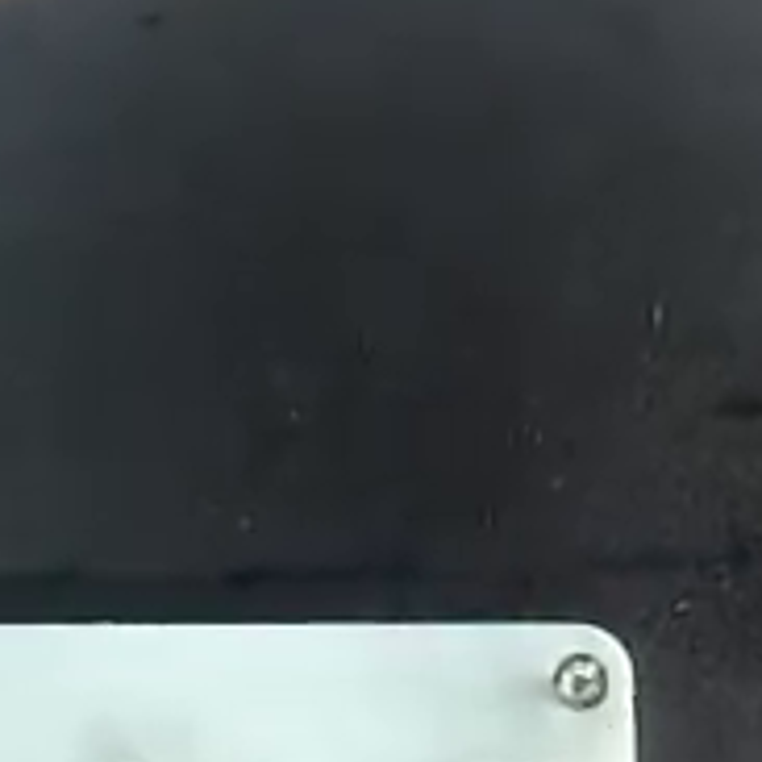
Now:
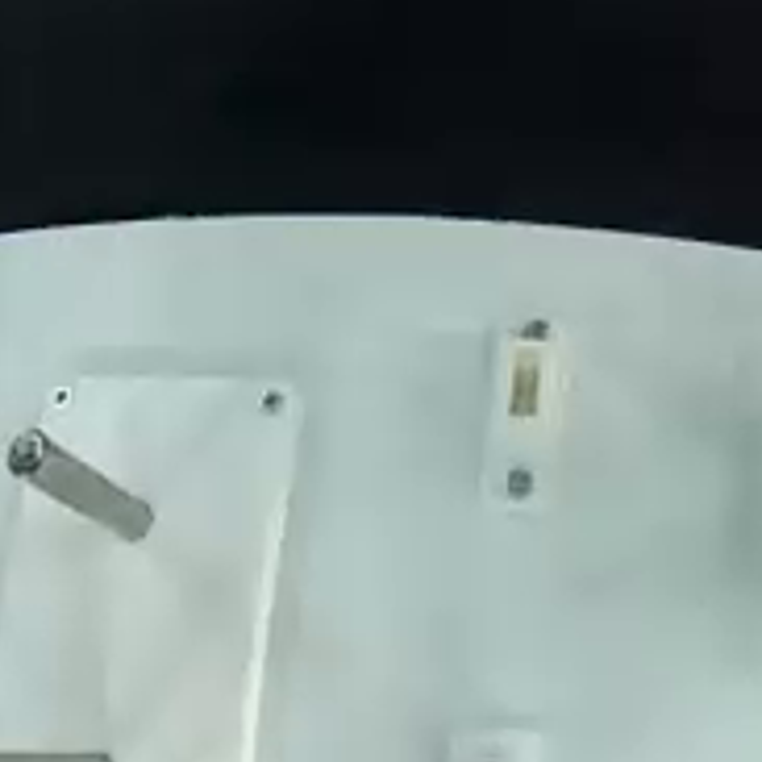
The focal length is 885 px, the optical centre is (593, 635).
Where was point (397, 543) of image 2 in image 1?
out of view
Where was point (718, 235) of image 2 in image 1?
[321, 590]
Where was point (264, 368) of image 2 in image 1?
out of view
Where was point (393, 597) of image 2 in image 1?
out of view
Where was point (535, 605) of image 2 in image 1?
out of view
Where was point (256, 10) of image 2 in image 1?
out of view
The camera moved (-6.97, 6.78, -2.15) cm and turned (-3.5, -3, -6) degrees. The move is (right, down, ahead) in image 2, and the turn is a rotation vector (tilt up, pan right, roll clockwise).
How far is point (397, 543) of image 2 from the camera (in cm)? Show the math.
Match in image 1: out of view, so can't triangulate
Depth by eye ≈ 16.4 cm
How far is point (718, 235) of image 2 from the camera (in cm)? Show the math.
Match in image 1: (321, 590)
Lens distortion: too large to triangulate
Depth by eye ≈ 18.5 cm
